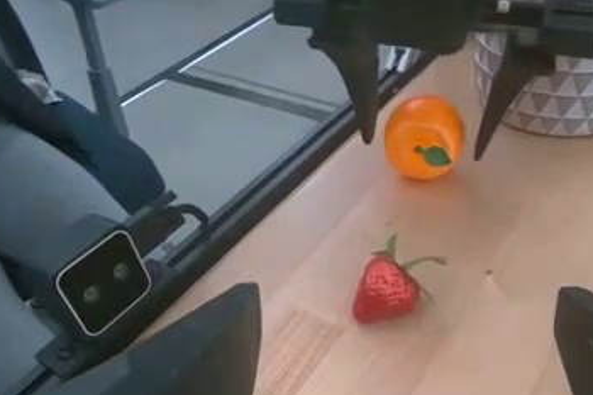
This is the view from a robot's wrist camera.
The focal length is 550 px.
Starting from the centre of the picture, which direction leads toward the white patterned plant pot at [578, 102], right or left? Answer in JSON.
Answer: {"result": "right"}
Working up from the photo's lower edge, would the orange fruit at [422, 131] be met later than the strawberry at [388, 289]? Answer in JSON.
Answer: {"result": "yes"}
If you rotated this photo by 180 degrees, would the orange fruit at [422, 131] be the higher of the two, compared with the strawberry at [388, 289]? Answer in JSON.
Answer: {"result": "no"}
